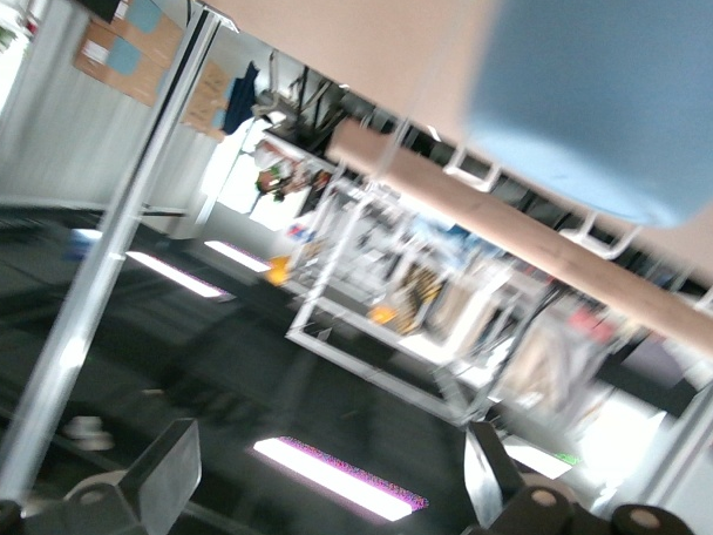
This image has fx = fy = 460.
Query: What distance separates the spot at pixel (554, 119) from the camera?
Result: ~15.7 cm
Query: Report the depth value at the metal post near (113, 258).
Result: ~78.4 cm
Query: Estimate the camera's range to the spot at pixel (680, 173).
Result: ~14.8 cm
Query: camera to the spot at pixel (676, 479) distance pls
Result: ~75.7 cm
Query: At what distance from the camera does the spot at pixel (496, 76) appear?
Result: ~16.7 cm
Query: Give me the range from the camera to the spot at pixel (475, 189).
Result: ~15.4 cm
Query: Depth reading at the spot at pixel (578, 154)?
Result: ~15.6 cm
